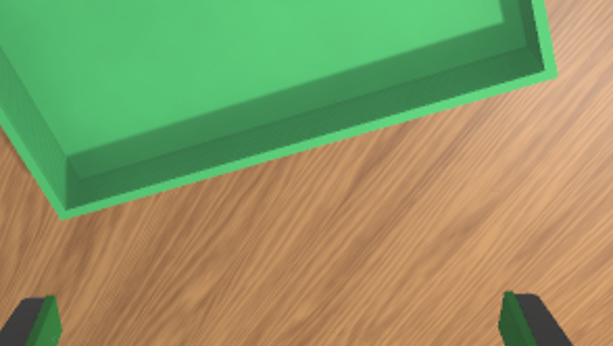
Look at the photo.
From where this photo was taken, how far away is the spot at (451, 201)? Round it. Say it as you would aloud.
Forty-six centimetres
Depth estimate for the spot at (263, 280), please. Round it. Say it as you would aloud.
Fifty centimetres
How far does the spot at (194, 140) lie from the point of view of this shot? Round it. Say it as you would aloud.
Forty-three centimetres
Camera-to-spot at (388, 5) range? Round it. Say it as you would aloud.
Thirty-eight centimetres
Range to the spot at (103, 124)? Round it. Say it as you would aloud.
Forty-two centimetres
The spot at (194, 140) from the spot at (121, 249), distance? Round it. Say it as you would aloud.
Eleven centimetres
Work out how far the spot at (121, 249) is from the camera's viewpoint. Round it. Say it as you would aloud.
Forty-eight centimetres
